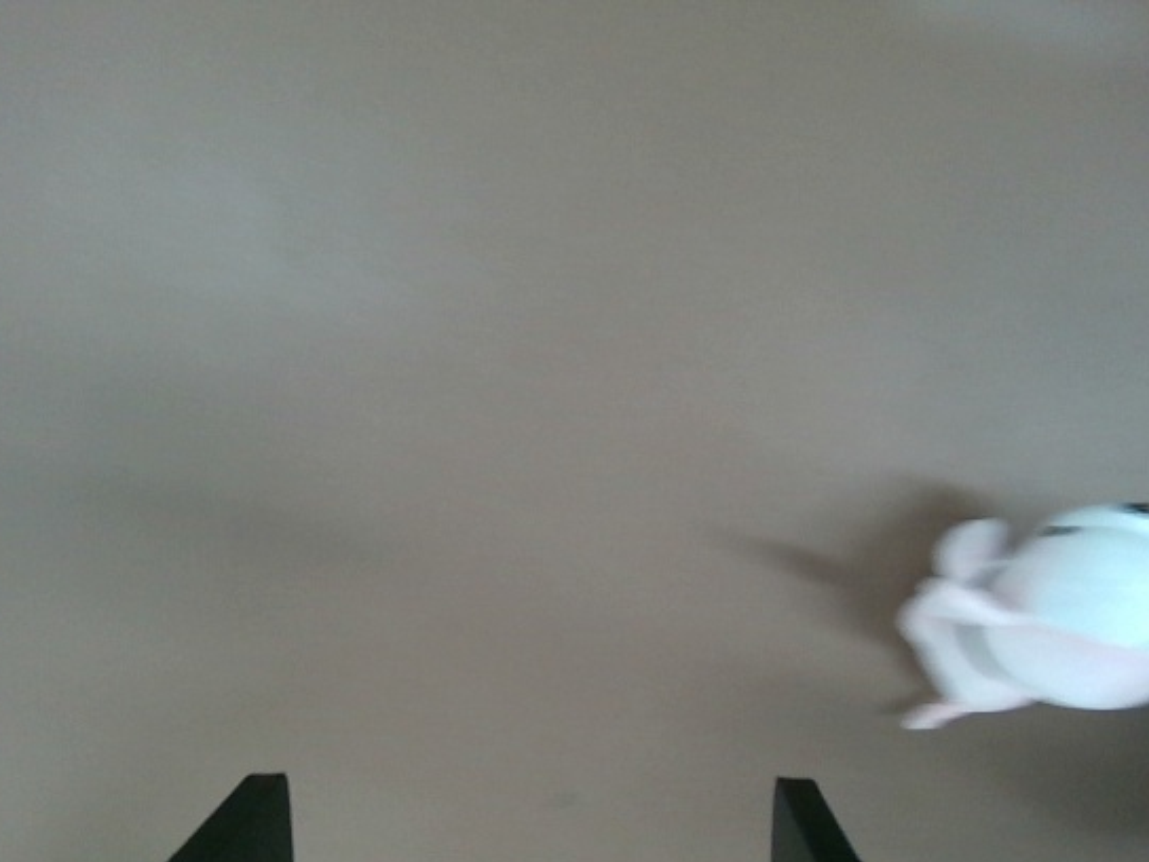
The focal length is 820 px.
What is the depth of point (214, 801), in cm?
61.4
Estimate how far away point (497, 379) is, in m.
0.553
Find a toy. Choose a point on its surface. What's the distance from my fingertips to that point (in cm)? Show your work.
Where the fingertips would meet: at (531, 825), depth ≈ 16.4 cm
Toy: at (1095, 617), depth ≈ 39.3 cm
Ahead = object depth − fingertip depth = 39.3 − 16.4 = 22.9 cm
Right of the fingertips ≈ 25.8 cm
Down from the fingertips ≈ -1.3 cm
Straight-line distance = √(ahead² + right² + down²) = √(22.9² + 25.8² + (-1.3)²) = 34.5 cm
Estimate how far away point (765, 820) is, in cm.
58.9
